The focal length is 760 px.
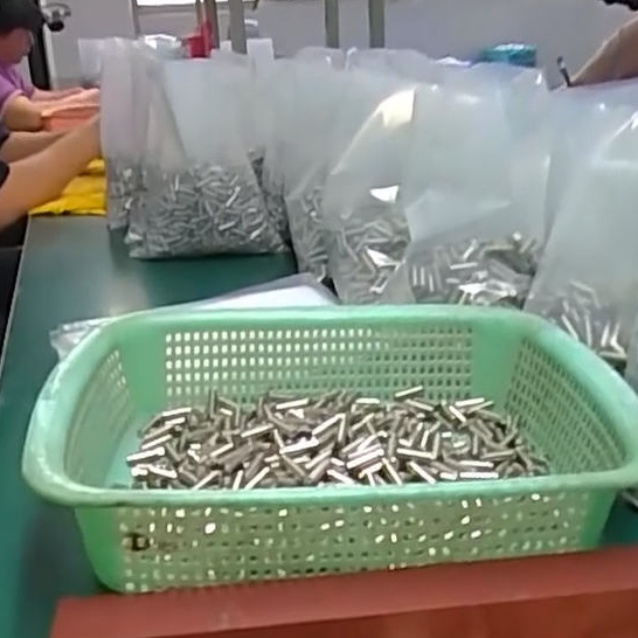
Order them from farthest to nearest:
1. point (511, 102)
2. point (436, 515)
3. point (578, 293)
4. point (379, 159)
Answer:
1. point (379, 159)
2. point (511, 102)
3. point (578, 293)
4. point (436, 515)

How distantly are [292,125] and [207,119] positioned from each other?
139 mm

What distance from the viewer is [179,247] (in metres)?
0.897

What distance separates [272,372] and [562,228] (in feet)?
0.754

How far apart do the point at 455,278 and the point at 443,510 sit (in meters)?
0.260

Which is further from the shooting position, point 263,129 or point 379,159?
point 263,129

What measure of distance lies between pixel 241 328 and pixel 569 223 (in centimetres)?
24.2

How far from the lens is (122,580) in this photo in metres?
0.342

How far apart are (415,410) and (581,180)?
0.635ft

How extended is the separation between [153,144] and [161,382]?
0.591 metres

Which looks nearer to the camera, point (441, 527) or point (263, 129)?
point (441, 527)

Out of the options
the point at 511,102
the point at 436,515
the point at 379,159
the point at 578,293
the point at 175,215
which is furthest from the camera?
the point at 175,215

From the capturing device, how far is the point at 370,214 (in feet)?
2.387

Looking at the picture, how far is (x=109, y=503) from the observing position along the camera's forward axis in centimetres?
30.6

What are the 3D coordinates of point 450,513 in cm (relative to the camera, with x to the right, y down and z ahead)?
(5.8, 8.6, 33.9)

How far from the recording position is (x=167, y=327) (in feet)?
1.660

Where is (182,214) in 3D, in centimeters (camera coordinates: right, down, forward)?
(-15.7, -12.1, 86.7)

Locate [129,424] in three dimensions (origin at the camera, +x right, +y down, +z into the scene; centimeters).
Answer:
(-12.0, 6.7, 48.0)

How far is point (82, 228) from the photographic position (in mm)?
1090

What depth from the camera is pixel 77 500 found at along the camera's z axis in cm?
30.7

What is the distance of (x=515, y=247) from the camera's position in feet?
1.845

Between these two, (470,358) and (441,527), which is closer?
(441,527)

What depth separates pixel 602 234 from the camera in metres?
0.502
